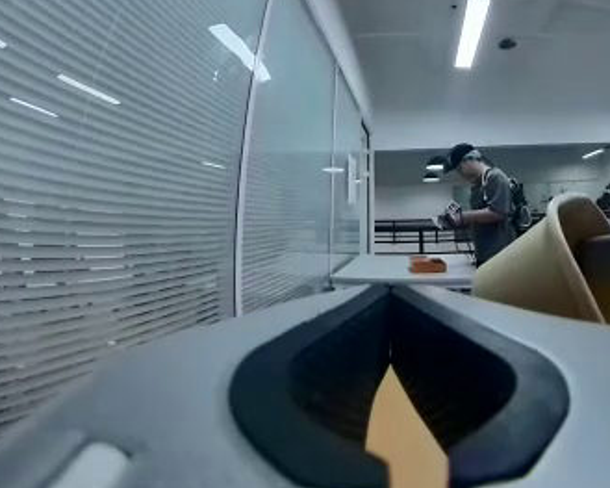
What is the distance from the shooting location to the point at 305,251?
162.3cm

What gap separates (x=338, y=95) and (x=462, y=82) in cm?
279.0

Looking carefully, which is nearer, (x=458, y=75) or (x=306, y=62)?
(x=306, y=62)

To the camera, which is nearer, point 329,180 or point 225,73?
point 225,73

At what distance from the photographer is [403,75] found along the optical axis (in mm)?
3679

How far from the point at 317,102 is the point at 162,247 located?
1376mm

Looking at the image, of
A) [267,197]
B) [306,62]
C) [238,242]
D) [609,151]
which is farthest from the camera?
[609,151]

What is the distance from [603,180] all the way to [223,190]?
7.53m

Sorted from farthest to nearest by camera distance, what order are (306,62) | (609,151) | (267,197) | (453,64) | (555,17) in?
1. (609,151)
2. (453,64)
3. (555,17)
4. (306,62)
5. (267,197)

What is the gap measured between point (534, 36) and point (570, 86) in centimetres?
123.2

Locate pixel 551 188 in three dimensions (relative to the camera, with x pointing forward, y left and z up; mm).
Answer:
(4462, -5216, 856)

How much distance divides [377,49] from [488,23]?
1684 millimetres

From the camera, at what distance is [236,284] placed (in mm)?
1032

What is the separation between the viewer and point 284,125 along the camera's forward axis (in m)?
1.27

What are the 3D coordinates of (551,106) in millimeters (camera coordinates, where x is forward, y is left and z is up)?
(2911, -3860, 1965)

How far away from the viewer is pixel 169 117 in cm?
68.1

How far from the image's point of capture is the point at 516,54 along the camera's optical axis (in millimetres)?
2785

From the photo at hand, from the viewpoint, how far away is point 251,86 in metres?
0.97

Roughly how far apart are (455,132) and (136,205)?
13.890ft

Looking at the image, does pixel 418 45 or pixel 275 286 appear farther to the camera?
pixel 418 45

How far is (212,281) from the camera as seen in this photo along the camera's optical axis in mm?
928

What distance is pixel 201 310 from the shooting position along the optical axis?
88.4 cm

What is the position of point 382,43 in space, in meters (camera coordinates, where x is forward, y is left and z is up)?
(3.122, -0.971, 2.769)
